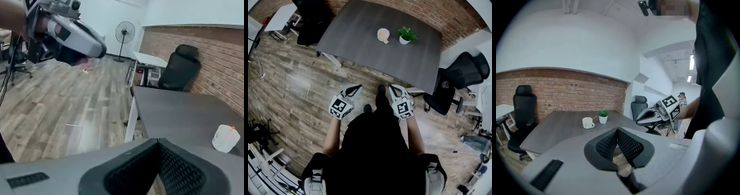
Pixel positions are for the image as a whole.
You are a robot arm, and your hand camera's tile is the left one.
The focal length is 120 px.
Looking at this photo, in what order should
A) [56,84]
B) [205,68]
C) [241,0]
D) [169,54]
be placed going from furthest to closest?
[56,84] → [169,54] → [205,68] → [241,0]

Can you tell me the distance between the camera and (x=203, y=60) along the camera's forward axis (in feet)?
3.740

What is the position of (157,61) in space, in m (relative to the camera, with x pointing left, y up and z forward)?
(-0.543, 0.553, 1.828)

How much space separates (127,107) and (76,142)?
917 millimetres

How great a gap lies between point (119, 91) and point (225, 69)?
1798 mm

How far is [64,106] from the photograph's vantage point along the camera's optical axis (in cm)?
171.2

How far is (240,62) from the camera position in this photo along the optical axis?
67.3 centimetres

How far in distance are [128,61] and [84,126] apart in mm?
3295

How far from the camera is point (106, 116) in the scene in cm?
170.2

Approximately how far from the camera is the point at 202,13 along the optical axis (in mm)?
970

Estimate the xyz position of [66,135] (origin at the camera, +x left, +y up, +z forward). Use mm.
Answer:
(588, -396, 1330)

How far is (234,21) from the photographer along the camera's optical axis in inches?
23.23

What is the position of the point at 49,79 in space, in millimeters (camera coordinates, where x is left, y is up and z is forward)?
(1329, 287, 2233)

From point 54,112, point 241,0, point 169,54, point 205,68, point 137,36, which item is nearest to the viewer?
point 241,0

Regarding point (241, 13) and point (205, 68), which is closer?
point (241, 13)

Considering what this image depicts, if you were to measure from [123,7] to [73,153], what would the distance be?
4253mm

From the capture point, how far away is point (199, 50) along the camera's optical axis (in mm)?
1211

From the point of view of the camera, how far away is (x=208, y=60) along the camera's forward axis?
1.051 metres

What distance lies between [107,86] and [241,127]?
2212mm

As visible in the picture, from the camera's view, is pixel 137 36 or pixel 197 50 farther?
pixel 137 36

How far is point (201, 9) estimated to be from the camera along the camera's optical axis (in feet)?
3.209

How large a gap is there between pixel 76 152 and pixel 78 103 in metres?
0.808

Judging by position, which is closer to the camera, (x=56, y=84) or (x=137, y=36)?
(x=56, y=84)
